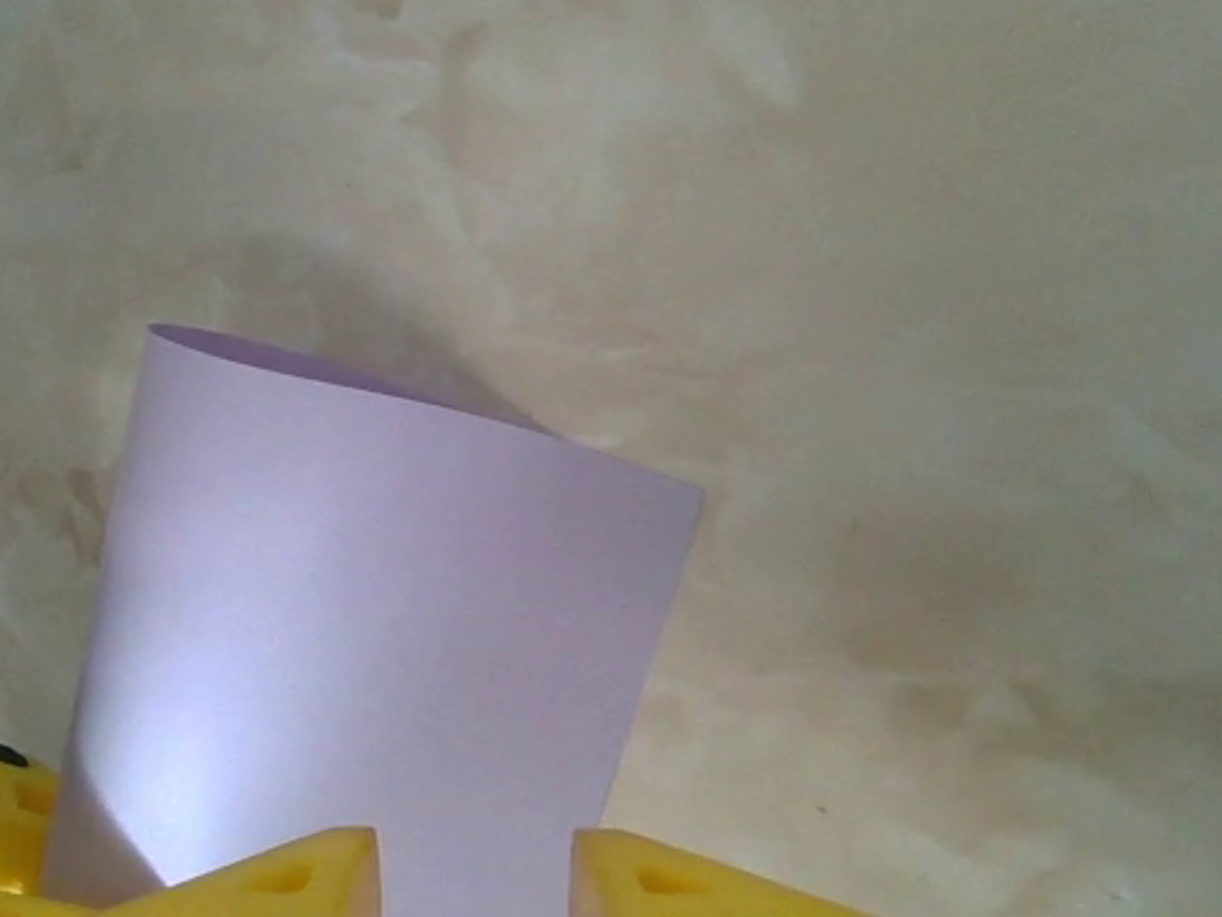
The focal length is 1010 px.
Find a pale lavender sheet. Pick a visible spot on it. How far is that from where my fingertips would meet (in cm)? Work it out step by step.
Where the fingertips would meet: at (478, 878), depth ≈ 9.3 cm
Pale lavender sheet: at (383, 604), depth ≈ 15.5 cm
Forward = object depth - fingertip depth = 15.5 - 9.3 = 6.2 cm
Right of the fingertips ≈ -1.4 cm
Down from the fingertips ≈ -1.9 cm
Distance = √(forward² + right² + down²) = √(6.2² + (-1.4)² + (-1.9)²) = 6.6 cm
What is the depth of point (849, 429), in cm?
12.5
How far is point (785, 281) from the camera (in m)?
0.13
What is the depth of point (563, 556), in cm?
14.8
